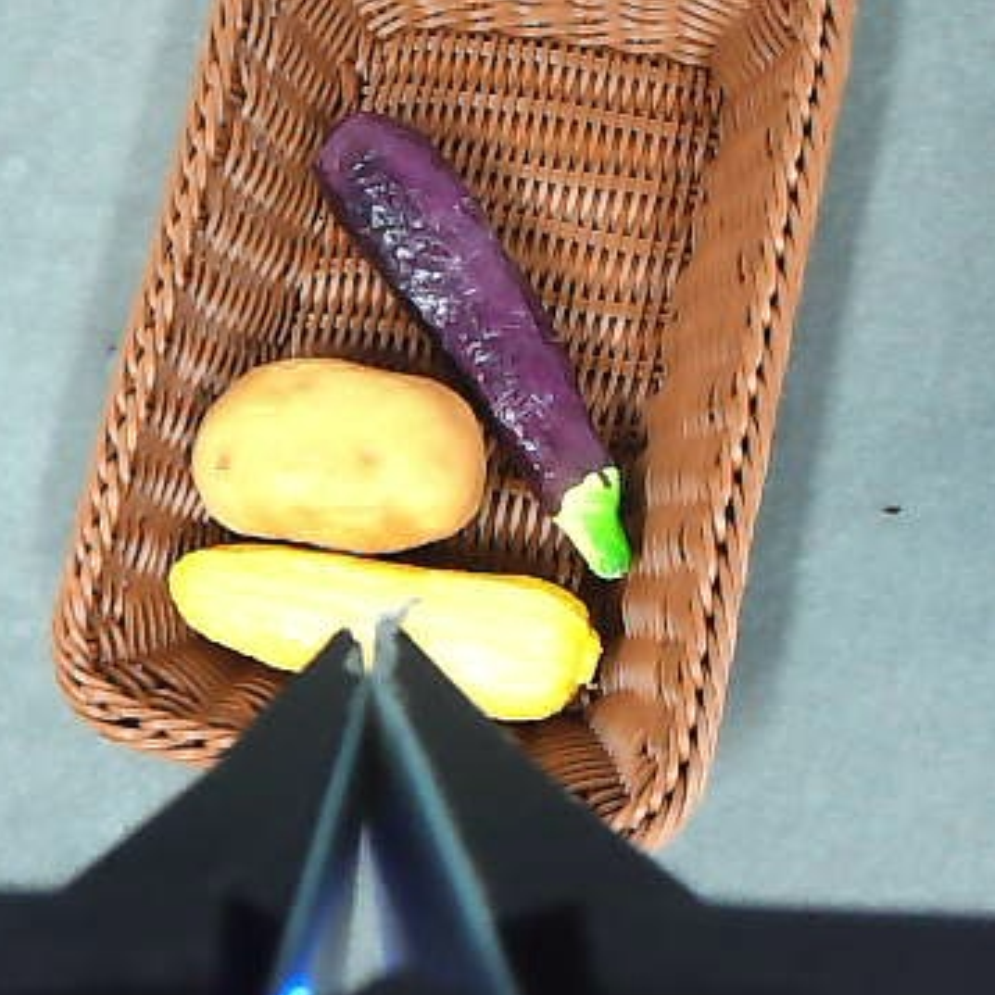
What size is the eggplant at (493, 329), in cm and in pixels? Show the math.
Physical span ≈ 15.1 cm
Edges: (344, 119), (619, 507)
Apparent span = √((619 - 344)² + (507 - 119)²) = 476 px
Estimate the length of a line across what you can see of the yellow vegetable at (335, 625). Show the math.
Physical span ≈ 13.0 cm
Edges: (180, 606), (599, 658)
Apparent span = √((599 - 180)² + (658 - 606)²) = 422 px
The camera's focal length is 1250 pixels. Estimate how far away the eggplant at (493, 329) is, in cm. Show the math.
Distance from the camera = focal length × physical span / apparent span = 1250 × 15.1 / 476 = 39.7 cm
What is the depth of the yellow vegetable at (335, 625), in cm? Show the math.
Distance from the camera = focal length × physical span / apparent span = 1250 × 13.0 / 422 = 38.5 cm
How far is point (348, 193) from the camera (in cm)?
40.1
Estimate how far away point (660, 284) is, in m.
0.419
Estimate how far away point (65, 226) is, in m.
0.473
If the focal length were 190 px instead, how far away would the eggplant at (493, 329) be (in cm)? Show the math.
Distance from the camera = focal length × physical span / apparent span = 190 × 15.1 / 476 = 6.0 cm
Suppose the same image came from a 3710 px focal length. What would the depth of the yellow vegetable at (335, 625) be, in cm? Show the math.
Distance from the camera = focal length × physical span / apparent span = 3710 × 13.0 / 422 = 114.3 cm
